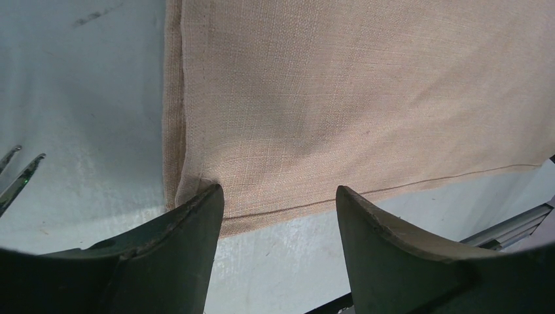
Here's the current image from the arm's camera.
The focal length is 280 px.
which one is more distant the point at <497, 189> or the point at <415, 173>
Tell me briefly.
Probably the point at <497, 189>.
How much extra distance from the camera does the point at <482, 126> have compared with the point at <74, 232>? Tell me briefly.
About 13.1 centimeters further away.
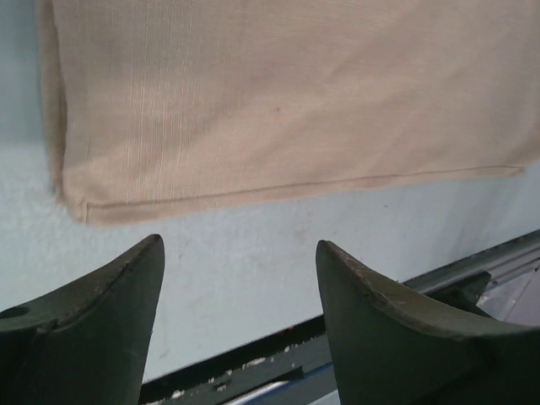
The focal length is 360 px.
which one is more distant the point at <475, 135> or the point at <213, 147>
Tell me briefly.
Probably the point at <475, 135>.
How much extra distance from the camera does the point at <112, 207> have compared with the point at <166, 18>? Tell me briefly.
About 2.8 centimeters further away.
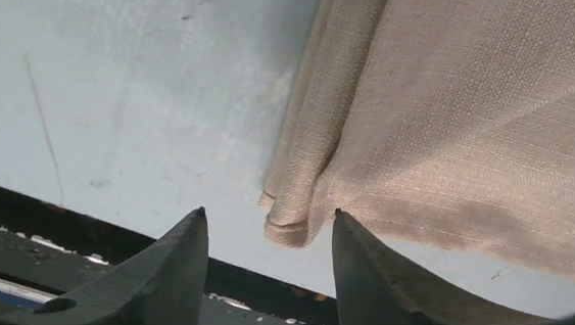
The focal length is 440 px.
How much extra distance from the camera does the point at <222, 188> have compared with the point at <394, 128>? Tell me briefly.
About 2.7 centimeters further away.
